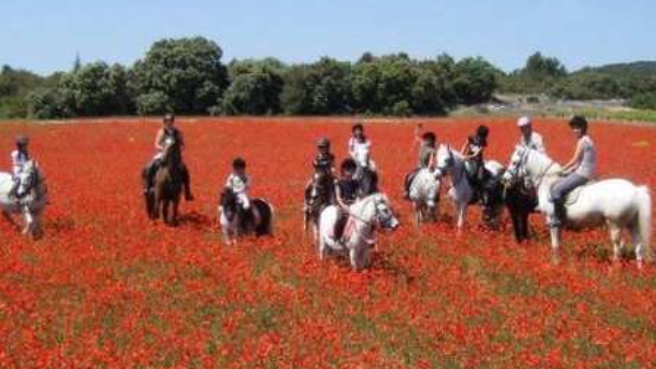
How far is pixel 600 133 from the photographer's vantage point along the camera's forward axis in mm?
47494

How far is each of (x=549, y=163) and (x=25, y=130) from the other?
42.1m

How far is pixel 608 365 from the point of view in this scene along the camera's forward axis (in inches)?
336

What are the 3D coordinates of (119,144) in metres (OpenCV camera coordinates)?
(-10.75, -2.04, 42.41)

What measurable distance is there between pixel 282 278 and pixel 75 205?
9.90 m

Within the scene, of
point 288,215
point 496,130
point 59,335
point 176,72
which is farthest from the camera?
point 176,72

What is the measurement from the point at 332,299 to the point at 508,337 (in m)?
2.62

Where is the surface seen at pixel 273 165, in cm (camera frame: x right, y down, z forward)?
(-209, -73, 3149)

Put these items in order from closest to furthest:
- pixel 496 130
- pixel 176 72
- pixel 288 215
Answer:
pixel 288 215 < pixel 496 130 < pixel 176 72

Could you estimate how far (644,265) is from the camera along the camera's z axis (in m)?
13.1

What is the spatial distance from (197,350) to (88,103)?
6824 centimetres

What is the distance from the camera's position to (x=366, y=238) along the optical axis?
12.2 metres

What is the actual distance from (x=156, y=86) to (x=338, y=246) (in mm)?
66407

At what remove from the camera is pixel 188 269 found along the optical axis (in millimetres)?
12922

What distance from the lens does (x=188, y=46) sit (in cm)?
7816

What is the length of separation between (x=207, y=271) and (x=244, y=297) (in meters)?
1.64

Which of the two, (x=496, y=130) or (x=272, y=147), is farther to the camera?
(x=496, y=130)

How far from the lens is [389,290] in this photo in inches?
457

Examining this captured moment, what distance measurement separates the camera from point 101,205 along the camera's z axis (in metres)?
20.4

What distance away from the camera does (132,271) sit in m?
13.1

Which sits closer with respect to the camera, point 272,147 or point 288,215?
point 288,215

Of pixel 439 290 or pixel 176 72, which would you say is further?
pixel 176 72

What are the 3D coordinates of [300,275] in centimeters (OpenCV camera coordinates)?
(-43, 139, 1242)
